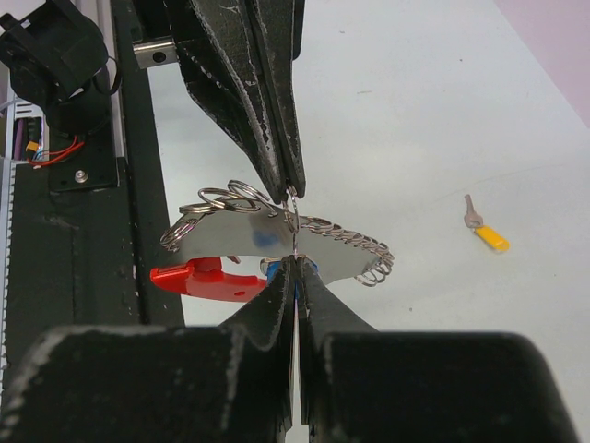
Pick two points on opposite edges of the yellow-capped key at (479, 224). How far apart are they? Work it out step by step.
Real size ≈ 7.0 cm
Edge pixels: (467, 209), (502, 251)
Size in pixels = √((502 - 467)² + (251 - 209)²) = 55 px
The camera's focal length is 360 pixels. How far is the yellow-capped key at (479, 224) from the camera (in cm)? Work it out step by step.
Depth = focal length × real size / size in pixels = 360 × 7.0 / 55 = 45.8 cm
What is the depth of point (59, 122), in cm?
40.2
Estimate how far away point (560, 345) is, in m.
0.422
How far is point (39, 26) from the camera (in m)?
0.319
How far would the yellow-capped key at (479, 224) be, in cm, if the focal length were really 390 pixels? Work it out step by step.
Depth = focal length × real size / size in pixels = 390 × 7.0 / 55 = 49.6 cm
